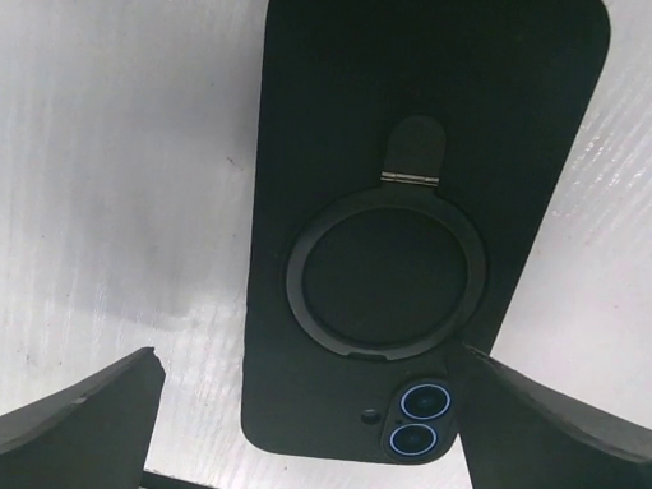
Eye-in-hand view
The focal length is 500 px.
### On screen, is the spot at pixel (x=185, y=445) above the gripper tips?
no

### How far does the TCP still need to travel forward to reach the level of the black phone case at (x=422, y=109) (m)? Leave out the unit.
0.026

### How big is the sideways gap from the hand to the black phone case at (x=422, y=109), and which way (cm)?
right by 2.8

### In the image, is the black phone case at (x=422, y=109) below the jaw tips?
no

